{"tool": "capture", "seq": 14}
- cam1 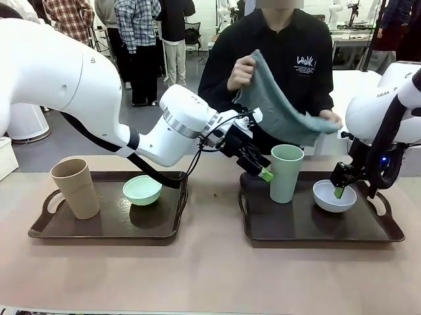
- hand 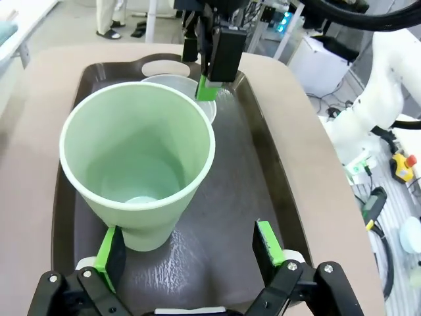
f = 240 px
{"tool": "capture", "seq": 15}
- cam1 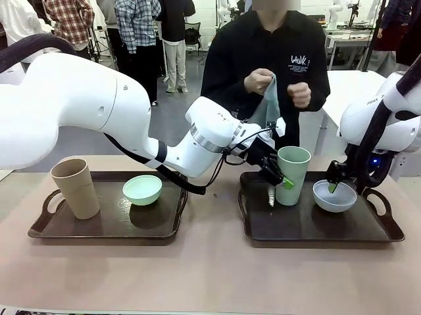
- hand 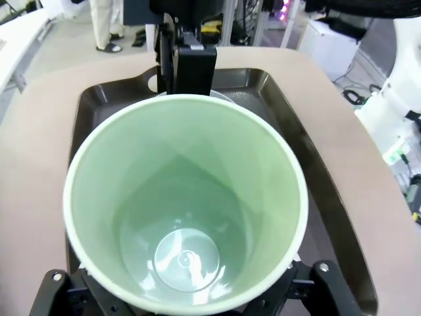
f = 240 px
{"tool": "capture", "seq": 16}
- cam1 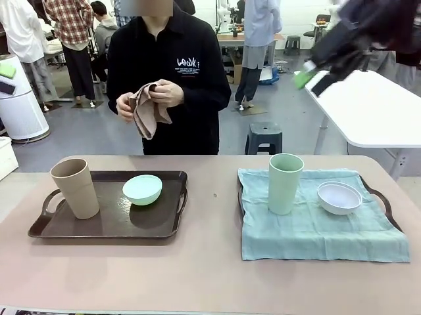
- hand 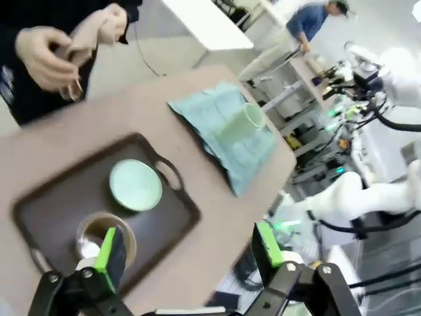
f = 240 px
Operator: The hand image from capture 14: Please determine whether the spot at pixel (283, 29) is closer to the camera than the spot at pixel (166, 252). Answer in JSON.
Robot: {"estimate": false}
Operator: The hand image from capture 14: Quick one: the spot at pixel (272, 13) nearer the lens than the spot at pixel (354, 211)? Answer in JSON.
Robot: {"estimate": false}
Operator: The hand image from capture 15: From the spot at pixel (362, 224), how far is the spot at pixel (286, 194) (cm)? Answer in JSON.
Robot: {"estimate_cm": 23.6}
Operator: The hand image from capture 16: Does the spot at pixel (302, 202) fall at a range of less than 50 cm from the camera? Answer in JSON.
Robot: {"estimate": false}
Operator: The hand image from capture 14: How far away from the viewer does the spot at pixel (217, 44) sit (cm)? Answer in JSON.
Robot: {"estimate_cm": 20.7}
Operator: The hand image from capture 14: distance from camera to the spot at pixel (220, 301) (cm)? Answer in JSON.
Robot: {"estimate_cm": 23.1}
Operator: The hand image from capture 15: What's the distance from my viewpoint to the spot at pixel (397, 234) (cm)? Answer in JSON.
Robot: {"estimate_cm": 24.4}
